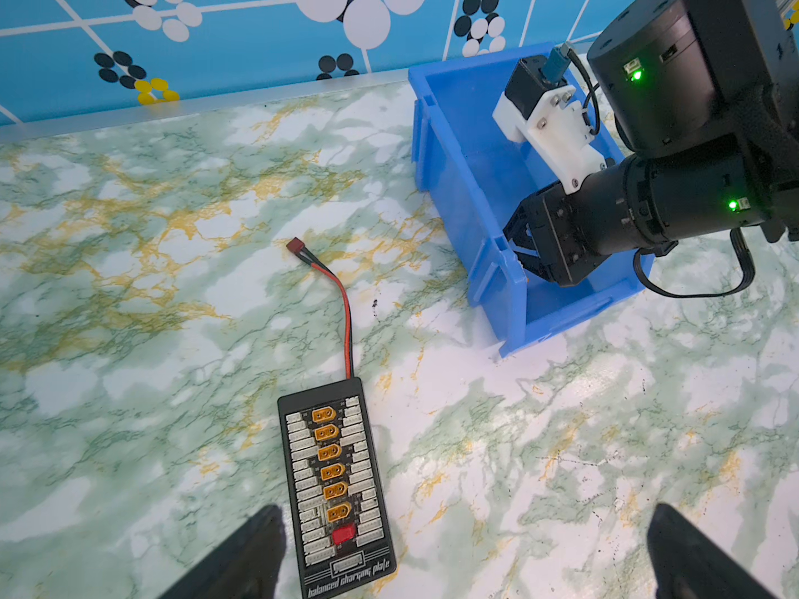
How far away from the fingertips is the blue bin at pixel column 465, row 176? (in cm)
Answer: 25.0 centimetres.
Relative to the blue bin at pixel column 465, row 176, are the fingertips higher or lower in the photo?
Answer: Lower.
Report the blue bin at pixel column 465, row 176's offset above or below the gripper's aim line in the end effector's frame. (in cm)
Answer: Up: 4.7 centimetres.
